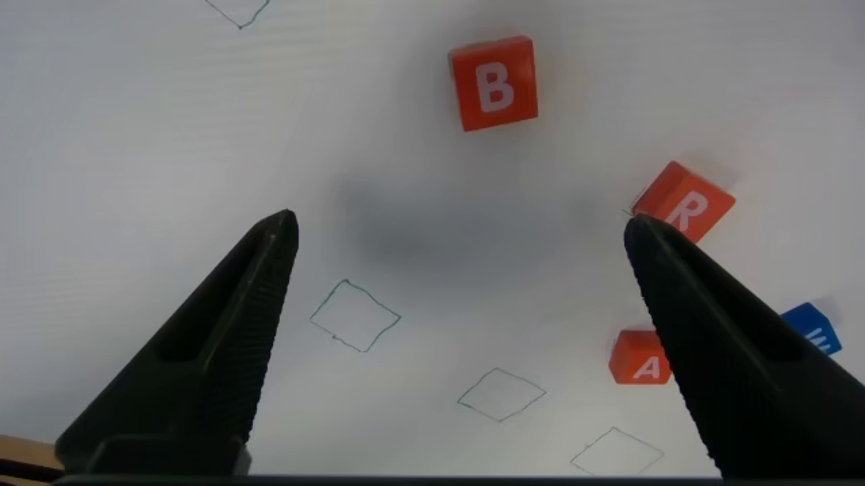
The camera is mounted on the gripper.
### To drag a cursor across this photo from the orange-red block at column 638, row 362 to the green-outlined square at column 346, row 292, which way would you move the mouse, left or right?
left

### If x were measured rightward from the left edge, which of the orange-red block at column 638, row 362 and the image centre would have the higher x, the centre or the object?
the object

